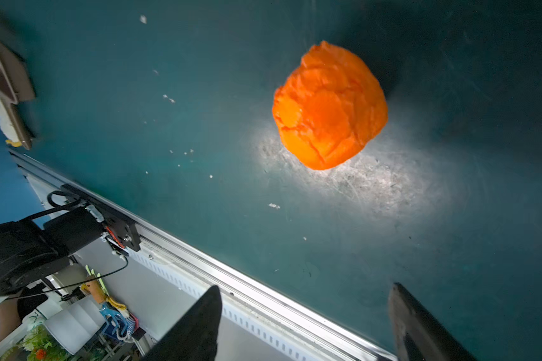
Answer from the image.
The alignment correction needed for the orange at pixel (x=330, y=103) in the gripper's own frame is 1 inch right and 3 inches up.
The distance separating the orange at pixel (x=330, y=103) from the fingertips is 3 inches.
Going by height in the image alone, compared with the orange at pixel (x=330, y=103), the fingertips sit lower.
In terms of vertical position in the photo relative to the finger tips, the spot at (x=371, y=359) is further down.
